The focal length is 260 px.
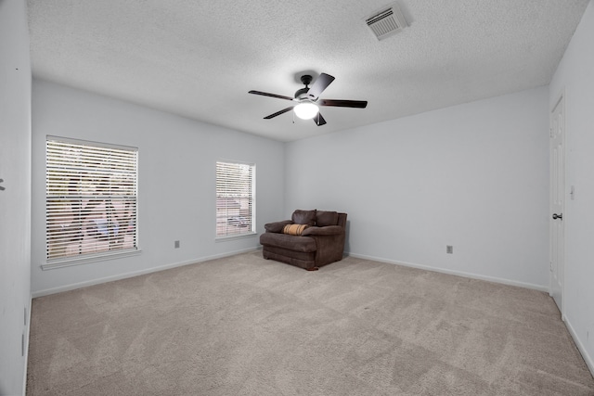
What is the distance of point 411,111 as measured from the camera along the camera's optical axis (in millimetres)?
4250

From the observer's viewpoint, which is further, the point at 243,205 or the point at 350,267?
the point at 243,205

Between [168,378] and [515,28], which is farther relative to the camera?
[515,28]

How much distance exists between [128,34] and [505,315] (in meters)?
4.41

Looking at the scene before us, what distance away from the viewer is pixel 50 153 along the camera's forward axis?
3.21 m

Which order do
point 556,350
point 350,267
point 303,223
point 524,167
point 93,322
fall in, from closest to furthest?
point 556,350 < point 93,322 < point 524,167 < point 350,267 < point 303,223

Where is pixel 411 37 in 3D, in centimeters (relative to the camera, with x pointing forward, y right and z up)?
(230, 101, 142)

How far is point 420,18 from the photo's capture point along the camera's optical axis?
81.1 inches

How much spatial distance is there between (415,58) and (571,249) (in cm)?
223

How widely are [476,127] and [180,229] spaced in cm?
491

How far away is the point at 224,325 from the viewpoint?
2.41 metres

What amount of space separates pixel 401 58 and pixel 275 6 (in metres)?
1.42

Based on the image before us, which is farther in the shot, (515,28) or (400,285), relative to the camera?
(400,285)

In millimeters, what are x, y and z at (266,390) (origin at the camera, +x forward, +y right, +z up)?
(1598, -185, -1183)

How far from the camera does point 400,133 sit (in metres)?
4.55

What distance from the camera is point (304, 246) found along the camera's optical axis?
417 centimetres

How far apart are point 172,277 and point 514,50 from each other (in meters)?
4.86

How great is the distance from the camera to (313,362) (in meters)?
1.88

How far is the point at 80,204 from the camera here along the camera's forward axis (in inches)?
135

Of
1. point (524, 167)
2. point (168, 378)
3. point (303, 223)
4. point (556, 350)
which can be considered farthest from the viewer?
point (303, 223)

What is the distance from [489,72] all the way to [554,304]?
2.67 metres

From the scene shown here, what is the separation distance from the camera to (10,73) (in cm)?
121

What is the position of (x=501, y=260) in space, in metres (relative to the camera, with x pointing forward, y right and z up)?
(3.58, 2.81, -0.85)
